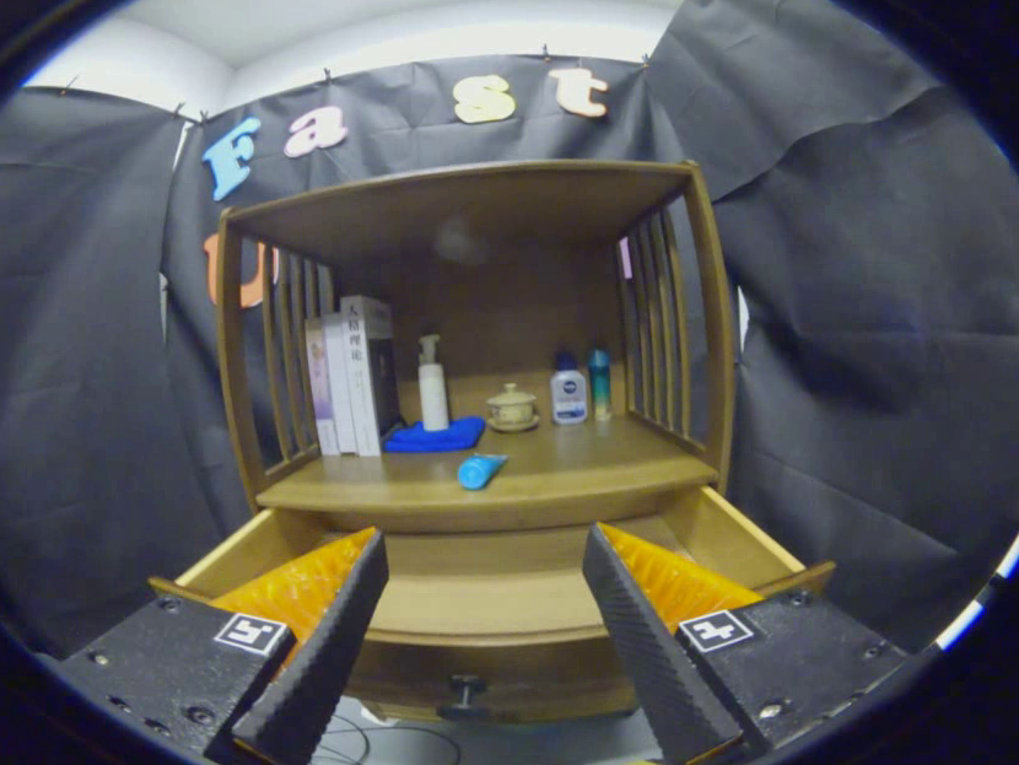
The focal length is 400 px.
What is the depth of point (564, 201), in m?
0.454
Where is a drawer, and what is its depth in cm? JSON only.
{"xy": [486, 613], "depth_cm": 32.2}
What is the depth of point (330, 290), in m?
0.645
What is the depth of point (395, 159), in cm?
106.6
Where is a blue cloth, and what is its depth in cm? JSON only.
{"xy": [410, 437], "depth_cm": 57.7}
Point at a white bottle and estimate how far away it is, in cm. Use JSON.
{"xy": [432, 376], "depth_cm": 65.7}
